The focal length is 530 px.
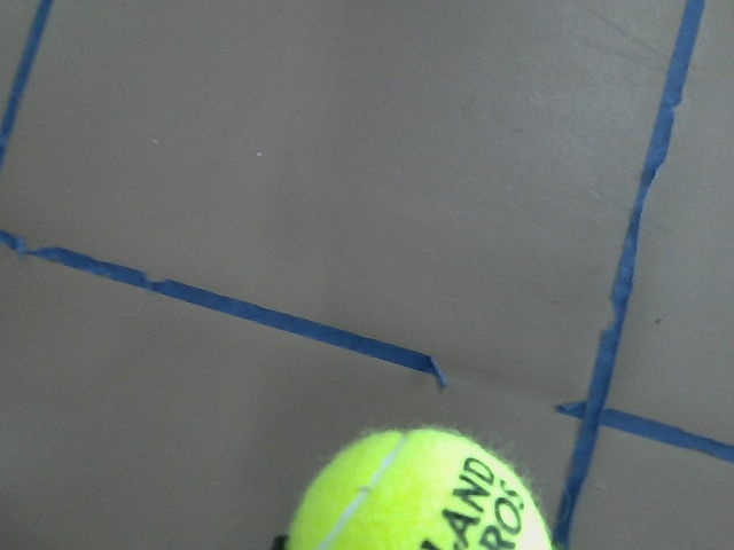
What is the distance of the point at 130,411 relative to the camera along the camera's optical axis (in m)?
0.32

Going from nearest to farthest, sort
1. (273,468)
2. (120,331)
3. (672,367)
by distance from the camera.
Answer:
1. (672,367)
2. (273,468)
3. (120,331)

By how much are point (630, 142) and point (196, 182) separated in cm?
25.7

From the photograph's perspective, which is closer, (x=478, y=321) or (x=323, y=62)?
(x=478, y=321)

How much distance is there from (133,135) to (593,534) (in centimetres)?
35.7

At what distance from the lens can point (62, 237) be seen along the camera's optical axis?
0.34 meters

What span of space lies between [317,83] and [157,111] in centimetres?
10.5

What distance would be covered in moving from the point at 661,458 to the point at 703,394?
41 millimetres

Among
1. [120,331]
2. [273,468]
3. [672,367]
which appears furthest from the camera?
[120,331]

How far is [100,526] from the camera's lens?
31.6cm

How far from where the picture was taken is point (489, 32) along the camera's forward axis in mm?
316

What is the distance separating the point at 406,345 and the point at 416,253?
5.3 centimetres

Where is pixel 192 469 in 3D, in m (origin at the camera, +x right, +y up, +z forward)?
(-0.104, -0.116, 0.312)

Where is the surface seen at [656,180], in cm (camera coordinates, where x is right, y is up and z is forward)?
(16.0, 5.2, 29.5)

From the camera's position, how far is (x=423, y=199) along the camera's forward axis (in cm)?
31.1

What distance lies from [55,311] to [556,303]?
0.30 metres

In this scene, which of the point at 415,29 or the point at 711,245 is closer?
the point at 711,245

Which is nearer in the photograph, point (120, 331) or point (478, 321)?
point (478, 321)

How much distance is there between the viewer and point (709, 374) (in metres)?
0.28

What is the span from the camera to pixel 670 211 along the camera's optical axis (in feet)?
0.96

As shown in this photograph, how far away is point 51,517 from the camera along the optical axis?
32.0 centimetres

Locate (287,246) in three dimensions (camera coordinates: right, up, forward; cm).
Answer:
(-4.9, 1.6, 31.9)

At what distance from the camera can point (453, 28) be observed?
12.55 inches
